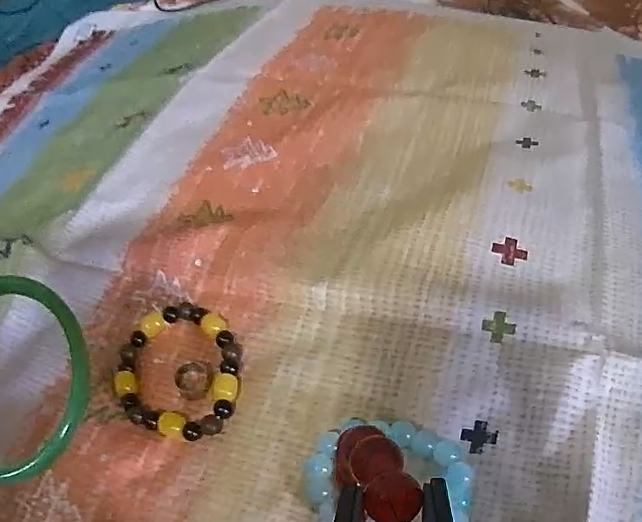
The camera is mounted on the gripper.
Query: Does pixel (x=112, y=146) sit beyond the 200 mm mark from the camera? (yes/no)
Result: yes
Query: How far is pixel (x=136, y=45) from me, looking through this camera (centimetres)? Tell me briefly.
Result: The camera is separated from pixel (x=136, y=45) by 58.9 cm.
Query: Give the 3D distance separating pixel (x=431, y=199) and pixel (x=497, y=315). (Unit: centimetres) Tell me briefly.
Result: Going straight from pixel (x=431, y=199) to pixel (x=497, y=315) covers 9.6 cm.
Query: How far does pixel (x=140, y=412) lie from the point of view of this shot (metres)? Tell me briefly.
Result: The estimated depth of pixel (x=140, y=412) from the camera is 0.251 m.
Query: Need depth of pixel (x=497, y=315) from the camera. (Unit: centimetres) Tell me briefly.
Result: The distance from the camera to pixel (x=497, y=315) is 25.5 cm.
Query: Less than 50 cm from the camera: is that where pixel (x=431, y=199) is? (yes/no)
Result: yes
